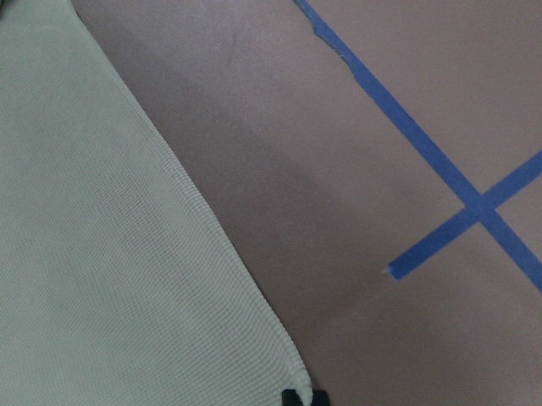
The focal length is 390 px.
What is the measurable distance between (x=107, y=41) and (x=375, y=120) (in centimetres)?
18.7

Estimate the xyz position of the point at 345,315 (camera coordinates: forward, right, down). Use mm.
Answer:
(212, 39, 62)

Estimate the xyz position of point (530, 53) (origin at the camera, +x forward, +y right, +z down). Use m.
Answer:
(0.220, 0.146, -0.084)

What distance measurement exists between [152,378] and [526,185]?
0.741 feet

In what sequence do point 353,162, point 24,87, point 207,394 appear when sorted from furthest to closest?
point 24,87
point 353,162
point 207,394

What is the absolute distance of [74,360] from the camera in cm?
22.7

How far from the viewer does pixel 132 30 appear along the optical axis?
0.870 ft

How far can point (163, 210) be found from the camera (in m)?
0.23

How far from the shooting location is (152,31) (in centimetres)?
26.3

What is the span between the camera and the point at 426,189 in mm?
216

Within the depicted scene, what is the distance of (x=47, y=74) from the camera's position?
26.9cm

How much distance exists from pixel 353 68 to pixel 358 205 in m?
0.08

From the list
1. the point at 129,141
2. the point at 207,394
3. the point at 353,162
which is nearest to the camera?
the point at 207,394

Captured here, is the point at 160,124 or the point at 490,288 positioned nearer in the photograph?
the point at 490,288

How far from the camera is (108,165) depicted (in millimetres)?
246

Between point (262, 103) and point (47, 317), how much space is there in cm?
18.4

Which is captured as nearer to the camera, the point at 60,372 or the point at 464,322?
the point at 464,322

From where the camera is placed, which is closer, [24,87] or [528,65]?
[528,65]

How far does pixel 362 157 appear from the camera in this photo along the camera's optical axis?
225 mm

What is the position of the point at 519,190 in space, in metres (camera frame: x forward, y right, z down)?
(0.208, 0.132, -0.006)

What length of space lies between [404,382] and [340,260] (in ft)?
0.23

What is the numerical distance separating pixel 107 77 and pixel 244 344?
7.60 inches

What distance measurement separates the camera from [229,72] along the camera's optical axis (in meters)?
0.25
